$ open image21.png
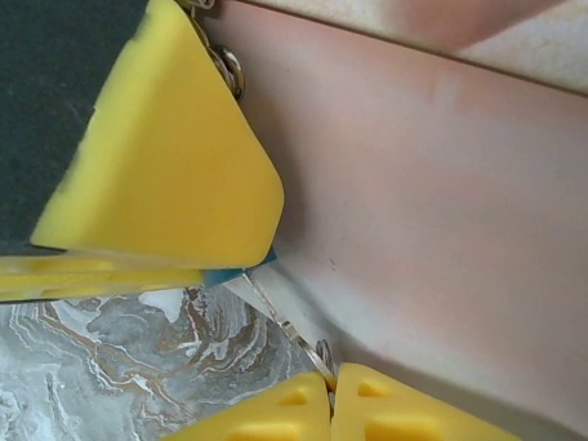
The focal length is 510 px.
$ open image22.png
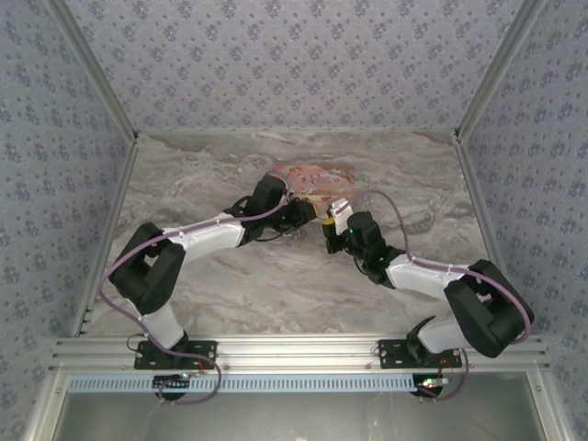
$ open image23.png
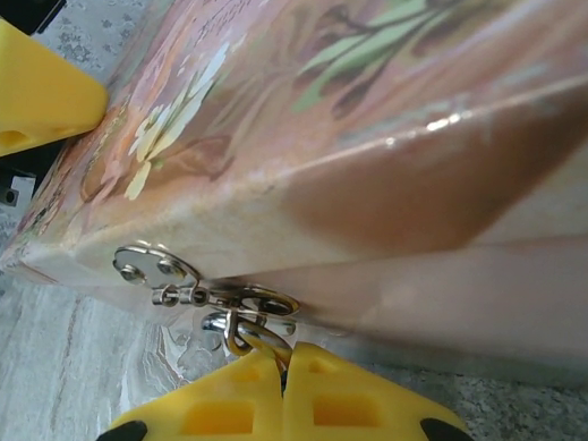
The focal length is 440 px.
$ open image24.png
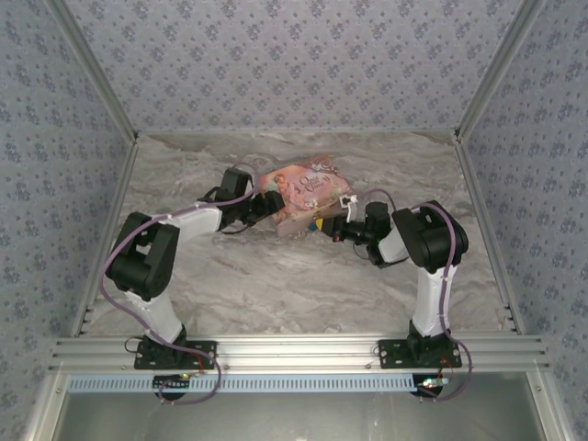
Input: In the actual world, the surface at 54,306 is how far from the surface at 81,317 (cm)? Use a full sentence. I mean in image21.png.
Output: In the real scene, the surface at 54,306 and the surface at 81,317 are separated by 1.5 centimetres, point to point.
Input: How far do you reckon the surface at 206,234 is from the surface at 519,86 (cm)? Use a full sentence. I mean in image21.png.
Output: The surface at 206,234 and the surface at 519,86 are 4.8 centimetres apart.
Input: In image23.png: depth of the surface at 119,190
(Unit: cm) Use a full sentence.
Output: The estimated depth of the surface at 119,190 from the camera is 8.4 centimetres.
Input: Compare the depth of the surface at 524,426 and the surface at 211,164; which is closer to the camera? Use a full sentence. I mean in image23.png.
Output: From the camera's viewpoint, the closer of the surface at 524,426 and the surface at 211,164 is the surface at 211,164.
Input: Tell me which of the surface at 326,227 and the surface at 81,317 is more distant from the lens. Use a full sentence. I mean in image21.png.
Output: Depth comparison of the surface at 326,227 and the surface at 81,317: the farther is the surface at 81,317.
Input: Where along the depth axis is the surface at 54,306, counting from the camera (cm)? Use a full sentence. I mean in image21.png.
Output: The distance between the lens and the surface at 54,306 is 22.9 centimetres.
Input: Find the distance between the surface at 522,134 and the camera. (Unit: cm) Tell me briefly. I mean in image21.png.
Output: The surface at 522,134 is at a depth of 6.2 centimetres.
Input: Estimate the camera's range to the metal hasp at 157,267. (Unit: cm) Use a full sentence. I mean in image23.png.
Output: The camera's distance to the metal hasp at 157,267 comes out to 7.5 centimetres.
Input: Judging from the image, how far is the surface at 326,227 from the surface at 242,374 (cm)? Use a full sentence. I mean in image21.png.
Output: The Euclidean distance from the surface at 326,227 to the surface at 242,374 measures 12.8 centimetres.
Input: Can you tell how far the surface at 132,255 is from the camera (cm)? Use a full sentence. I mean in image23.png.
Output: Looking through the camera, the surface at 132,255 is about 7.4 centimetres away.
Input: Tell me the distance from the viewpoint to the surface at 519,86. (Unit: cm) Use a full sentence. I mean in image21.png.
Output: The z-distance from the camera to the surface at 519,86 is 5.9 centimetres.
